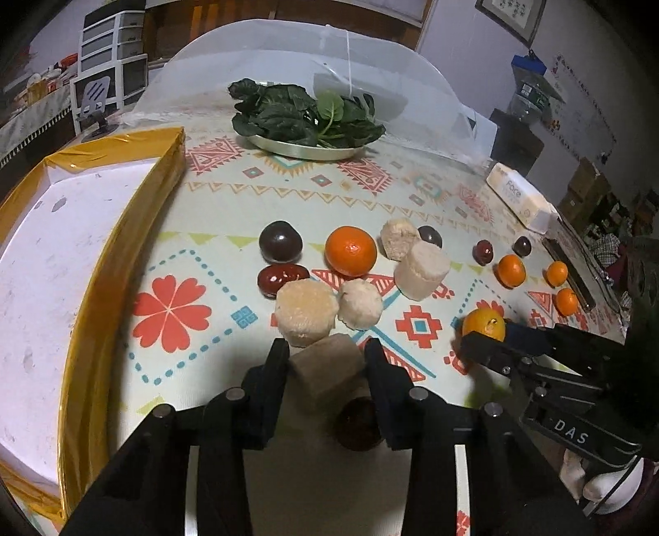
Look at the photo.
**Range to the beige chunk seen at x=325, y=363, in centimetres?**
11.0 cm.

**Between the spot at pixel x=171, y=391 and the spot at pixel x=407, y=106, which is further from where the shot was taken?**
The spot at pixel x=407, y=106.

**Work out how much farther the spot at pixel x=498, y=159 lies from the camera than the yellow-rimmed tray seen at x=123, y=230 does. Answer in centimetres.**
105.3 cm.

